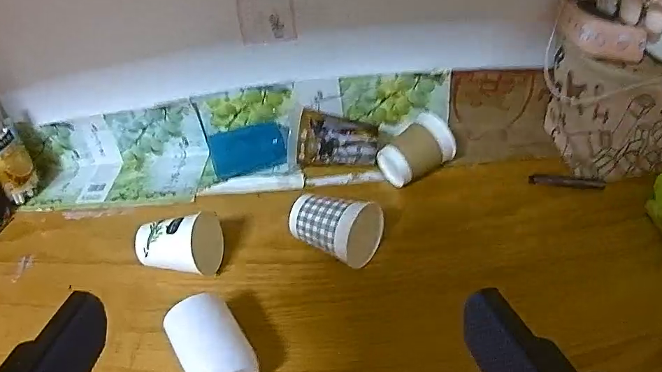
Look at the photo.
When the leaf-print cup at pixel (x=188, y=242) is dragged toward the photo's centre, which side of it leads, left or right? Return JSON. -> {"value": "right"}
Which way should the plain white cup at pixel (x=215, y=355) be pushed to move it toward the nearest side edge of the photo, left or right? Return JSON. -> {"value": "left"}
